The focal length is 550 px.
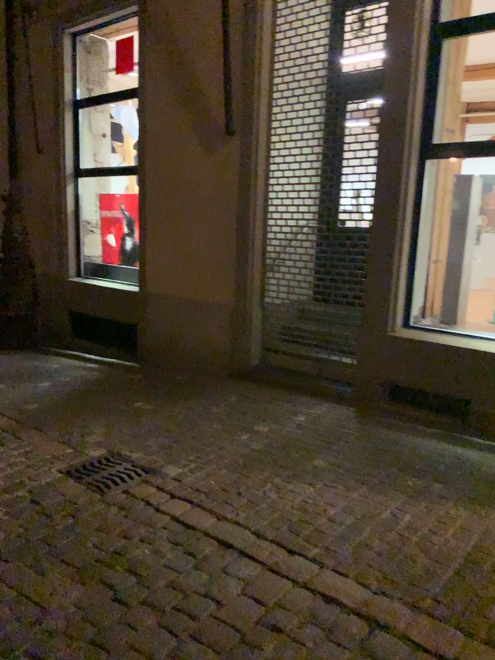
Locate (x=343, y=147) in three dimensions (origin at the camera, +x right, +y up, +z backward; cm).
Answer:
(80, 146, -455)

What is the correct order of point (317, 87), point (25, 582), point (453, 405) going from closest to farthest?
point (25, 582) < point (453, 405) < point (317, 87)

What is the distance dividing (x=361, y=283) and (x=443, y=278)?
2.20 feet

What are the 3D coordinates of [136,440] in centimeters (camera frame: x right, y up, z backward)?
(-77, -83, -383)

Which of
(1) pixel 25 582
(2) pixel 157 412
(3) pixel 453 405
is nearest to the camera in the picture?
(1) pixel 25 582

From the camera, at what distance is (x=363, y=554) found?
8.04 ft

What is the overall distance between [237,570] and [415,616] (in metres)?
0.75

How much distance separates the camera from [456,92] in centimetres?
394

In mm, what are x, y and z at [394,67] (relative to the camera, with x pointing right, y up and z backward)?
(1093, 1889, -4031)

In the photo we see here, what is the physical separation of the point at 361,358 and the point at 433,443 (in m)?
0.97

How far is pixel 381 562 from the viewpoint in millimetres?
2395

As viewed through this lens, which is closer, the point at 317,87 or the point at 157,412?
the point at 157,412

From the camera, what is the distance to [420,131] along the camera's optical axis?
4121mm

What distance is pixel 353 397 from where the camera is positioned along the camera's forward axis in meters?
4.59

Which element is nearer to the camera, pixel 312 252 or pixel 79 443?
pixel 79 443

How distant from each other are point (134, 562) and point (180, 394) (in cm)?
241

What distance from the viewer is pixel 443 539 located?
2.56 m

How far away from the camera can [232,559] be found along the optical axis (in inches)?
96.4

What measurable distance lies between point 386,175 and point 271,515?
105 inches

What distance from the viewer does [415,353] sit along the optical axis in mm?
4145

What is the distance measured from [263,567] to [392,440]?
1.63m

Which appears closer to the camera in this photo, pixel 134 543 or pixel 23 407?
pixel 134 543

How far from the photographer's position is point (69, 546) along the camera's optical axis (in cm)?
254
